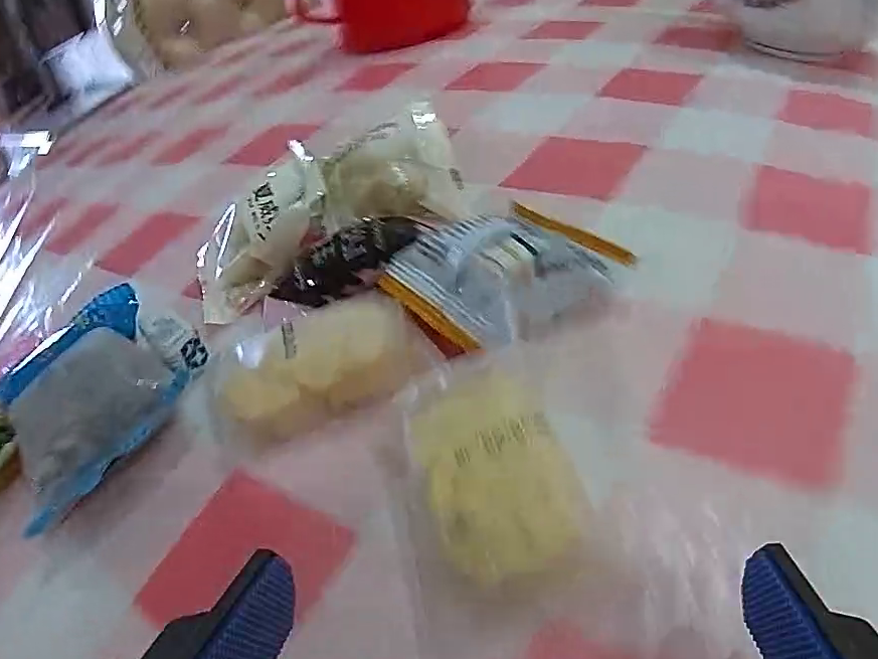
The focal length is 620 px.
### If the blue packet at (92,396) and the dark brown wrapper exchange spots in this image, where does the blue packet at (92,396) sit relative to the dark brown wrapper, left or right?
Right

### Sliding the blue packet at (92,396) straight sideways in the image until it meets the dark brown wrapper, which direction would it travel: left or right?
Right

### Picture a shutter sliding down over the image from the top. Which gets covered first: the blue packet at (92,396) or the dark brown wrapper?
The dark brown wrapper

